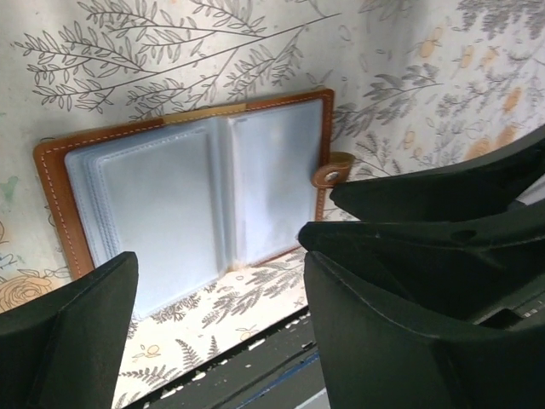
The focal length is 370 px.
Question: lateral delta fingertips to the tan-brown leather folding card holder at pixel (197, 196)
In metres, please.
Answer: 0.014 m to the left

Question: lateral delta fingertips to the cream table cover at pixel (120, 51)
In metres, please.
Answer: 0.042 m to the left

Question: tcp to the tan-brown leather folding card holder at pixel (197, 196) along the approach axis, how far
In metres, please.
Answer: 0.045 m

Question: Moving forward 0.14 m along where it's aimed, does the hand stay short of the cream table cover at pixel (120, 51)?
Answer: nope

